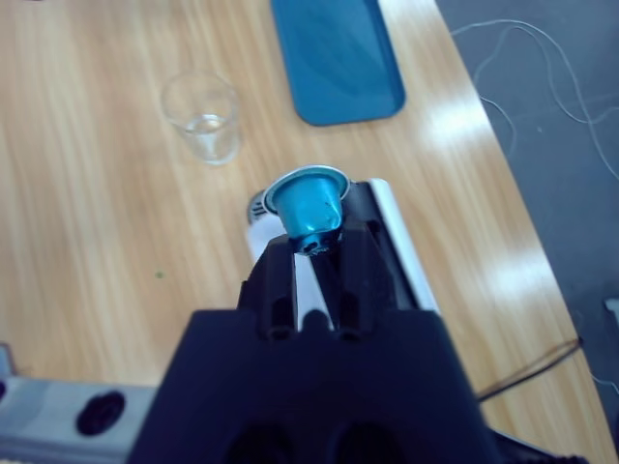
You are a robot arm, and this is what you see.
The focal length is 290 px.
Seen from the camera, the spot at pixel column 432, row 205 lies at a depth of 414 millimetres.
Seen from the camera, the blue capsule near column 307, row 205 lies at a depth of 108 millimetres.
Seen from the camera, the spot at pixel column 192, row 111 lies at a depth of 372 millimetres.
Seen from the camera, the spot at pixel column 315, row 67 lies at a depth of 412 millimetres.
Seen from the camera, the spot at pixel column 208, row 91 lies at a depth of 380 millimetres.
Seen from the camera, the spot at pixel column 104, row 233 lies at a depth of 331 millimetres.
